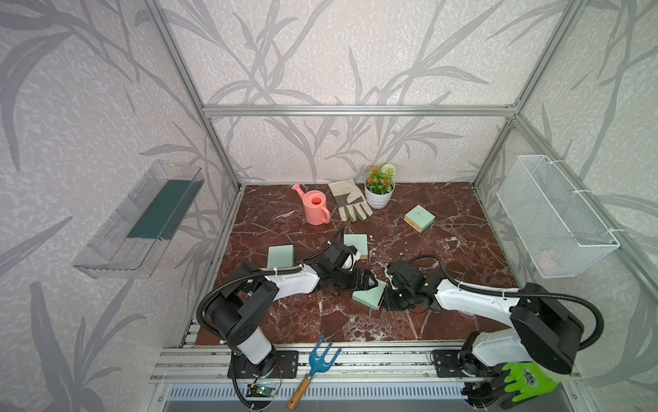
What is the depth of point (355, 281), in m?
0.78
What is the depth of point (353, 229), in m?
1.07
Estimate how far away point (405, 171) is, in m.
1.22
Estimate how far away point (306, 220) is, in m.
1.09
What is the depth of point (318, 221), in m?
1.07
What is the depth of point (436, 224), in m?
1.09
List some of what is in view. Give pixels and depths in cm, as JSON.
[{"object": "grey work gloves", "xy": [352, 207], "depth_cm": 113.0}, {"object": "potted plant white pot", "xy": [379, 184], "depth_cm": 102.4}, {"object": "pink watering can", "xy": [316, 213], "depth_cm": 102.3}]
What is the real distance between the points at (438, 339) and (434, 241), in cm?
36.6
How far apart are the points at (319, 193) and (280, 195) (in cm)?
25.3
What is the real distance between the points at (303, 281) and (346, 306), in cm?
33.2
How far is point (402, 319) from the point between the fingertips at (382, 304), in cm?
7.9
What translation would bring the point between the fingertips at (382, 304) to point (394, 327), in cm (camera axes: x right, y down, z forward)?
3.5, 6.3, -3.5
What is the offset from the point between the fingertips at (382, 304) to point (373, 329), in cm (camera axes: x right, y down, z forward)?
-3.6, 6.7, -4.1
